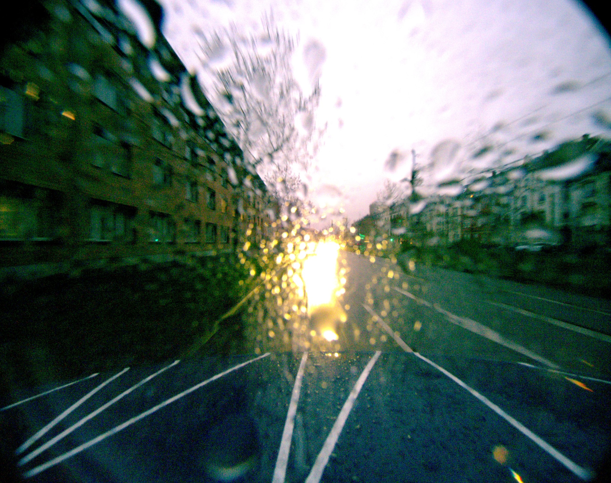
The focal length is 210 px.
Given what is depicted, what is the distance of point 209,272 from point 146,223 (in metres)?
5.94

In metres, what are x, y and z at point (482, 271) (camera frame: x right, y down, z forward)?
(8.18, 1.28, 9.99)

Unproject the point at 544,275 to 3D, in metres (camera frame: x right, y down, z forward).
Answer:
(9.80, 1.31, 8.84)

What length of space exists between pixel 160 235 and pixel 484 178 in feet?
232

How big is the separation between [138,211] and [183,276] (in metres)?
6.01

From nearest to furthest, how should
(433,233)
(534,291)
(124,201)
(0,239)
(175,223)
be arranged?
(534,291)
(0,239)
(124,201)
(175,223)
(433,233)

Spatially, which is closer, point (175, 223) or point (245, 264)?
point (245, 264)

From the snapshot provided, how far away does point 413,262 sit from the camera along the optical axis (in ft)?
49.7

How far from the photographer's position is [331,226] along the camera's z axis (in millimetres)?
73152

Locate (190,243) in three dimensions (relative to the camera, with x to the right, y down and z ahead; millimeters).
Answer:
(-10002, -73, 18408)

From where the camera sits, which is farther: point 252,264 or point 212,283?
point 252,264

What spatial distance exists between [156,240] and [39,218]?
20.2 ft

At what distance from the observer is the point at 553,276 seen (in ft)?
28.4

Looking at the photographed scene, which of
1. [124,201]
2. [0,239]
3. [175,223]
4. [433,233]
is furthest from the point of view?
[433,233]

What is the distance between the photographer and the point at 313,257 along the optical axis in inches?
898

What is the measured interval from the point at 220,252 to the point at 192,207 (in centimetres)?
709

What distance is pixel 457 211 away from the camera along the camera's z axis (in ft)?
189

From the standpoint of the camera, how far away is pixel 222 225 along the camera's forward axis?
2471 centimetres

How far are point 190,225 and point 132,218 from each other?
6609mm

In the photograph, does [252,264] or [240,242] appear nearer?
[252,264]

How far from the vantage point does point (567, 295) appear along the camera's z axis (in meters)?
6.01

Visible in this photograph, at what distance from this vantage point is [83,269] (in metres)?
9.24

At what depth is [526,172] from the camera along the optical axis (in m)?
42.6
